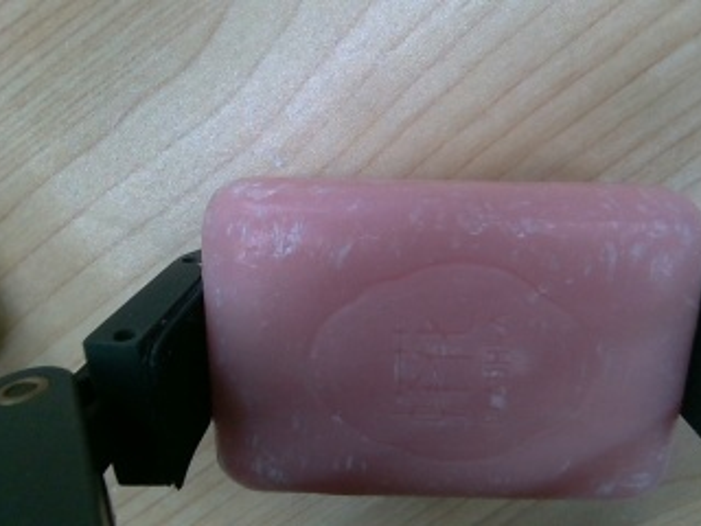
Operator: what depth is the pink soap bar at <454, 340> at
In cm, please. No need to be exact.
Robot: Roughly 7 centimetres
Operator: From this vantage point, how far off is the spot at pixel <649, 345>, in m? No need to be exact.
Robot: Roughly 0.07 metres
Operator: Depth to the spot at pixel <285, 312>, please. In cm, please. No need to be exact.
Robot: Roughly 7 centimetres
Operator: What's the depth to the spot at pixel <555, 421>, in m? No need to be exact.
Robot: Roughly 0.07 metres
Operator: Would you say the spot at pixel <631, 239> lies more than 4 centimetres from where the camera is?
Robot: Yes
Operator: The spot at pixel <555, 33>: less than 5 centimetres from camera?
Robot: No
